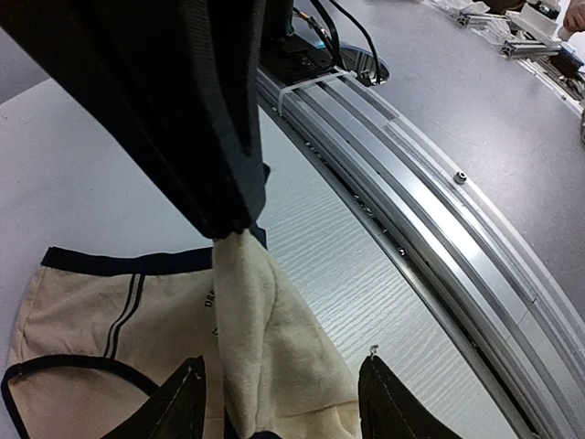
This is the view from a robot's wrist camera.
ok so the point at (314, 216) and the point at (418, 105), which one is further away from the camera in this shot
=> the point at (418, 105)
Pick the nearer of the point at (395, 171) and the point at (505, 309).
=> the point at (505, 309)
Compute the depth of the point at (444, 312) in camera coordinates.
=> 19.3 cm
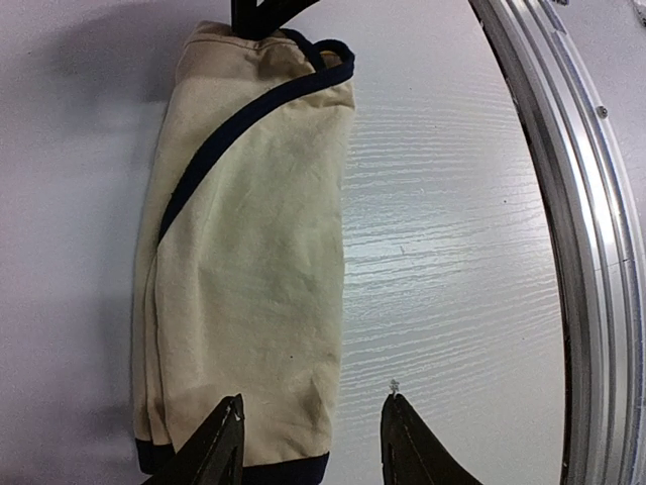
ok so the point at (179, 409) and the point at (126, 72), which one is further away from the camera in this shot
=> the point at (126, 72)
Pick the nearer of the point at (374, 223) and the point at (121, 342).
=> the point at (121, 342)
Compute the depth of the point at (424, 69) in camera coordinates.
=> 18.5 cm
